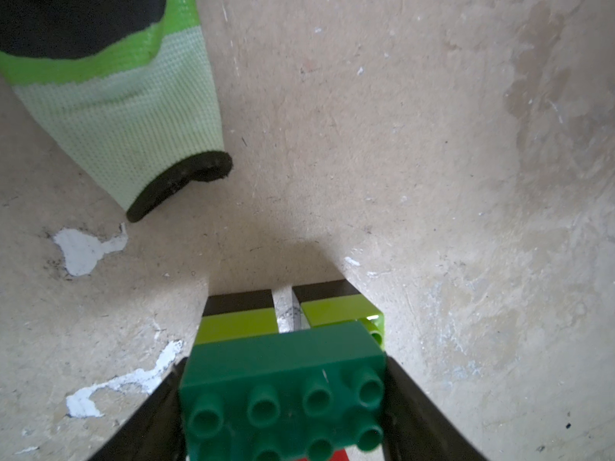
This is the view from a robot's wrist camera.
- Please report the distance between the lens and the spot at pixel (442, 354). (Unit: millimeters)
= 174
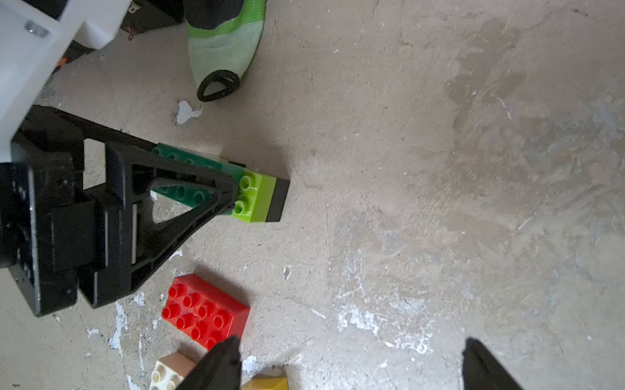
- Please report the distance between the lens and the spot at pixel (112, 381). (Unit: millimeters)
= 337
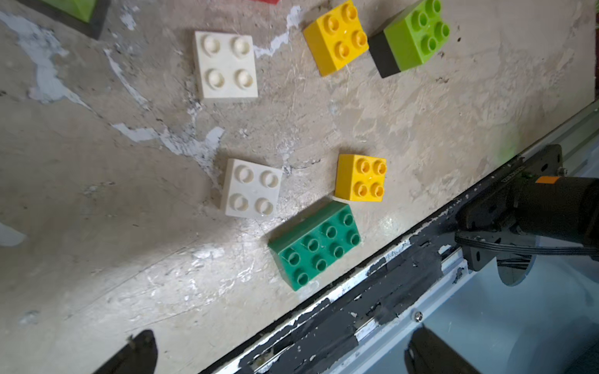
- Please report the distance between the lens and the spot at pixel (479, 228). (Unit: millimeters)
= 286
